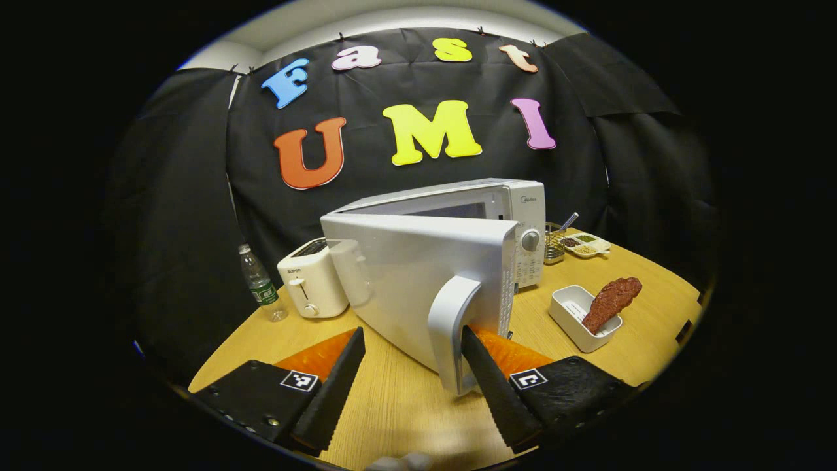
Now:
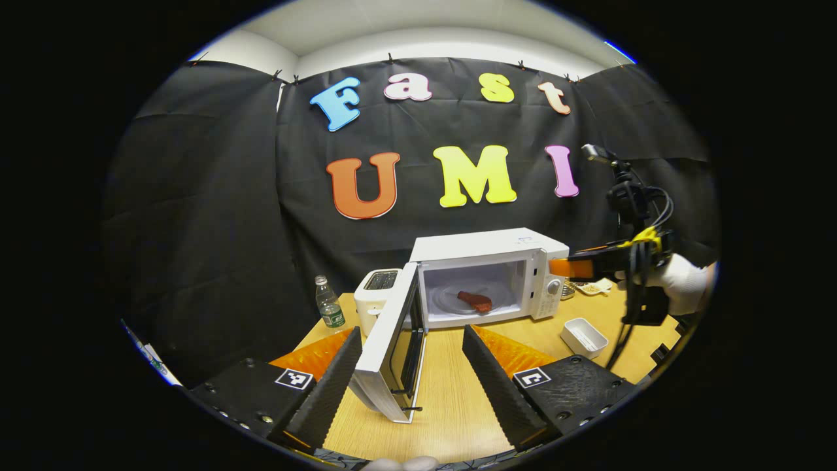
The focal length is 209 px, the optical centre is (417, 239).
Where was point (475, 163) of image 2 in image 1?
[430, 119]
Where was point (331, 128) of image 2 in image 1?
[279, 106]
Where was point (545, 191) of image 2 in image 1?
[515, 144]
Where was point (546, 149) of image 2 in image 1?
[513, 102]
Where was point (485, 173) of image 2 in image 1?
[442, 127]
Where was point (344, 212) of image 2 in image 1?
[291, 184]
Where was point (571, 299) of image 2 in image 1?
[560, 264]
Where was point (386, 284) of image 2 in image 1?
[319, 250]
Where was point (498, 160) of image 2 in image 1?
[457, 114]
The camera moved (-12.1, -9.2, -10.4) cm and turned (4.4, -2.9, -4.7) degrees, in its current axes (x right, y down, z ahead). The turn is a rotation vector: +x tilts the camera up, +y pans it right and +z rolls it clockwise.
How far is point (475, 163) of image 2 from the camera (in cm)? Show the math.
Same point in image 1: (430, 119)
Lens distortion: too large to triangulate
Depth ≈ 80.1 cm
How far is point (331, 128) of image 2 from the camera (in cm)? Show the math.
Same point in image 1: (279, 106)
Lens distortion: too large to triangulate
Depth ≈ 74.2 cm
